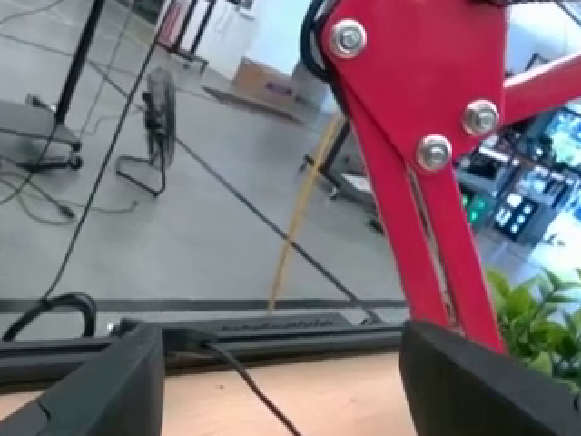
1. How far away does pixel 416,160 sit from the point where this was shot? (in feet)
0.5 feet.
2. When you look at this picture and think about how far things are from the camera, which would you say is nearer, pixel 280,22 or pixel 487,80?
Pixel 487,80.
3. So how far away from us is pixel 244,346 in this picture? (in feet)
1.3 feet.
4. Tell me the distance from the viewpoint to pixel 202,282. (in feet)
7.7 feet.
5. Distance of pixel 175,35 from the lens? (in feet)
16.4 feet.
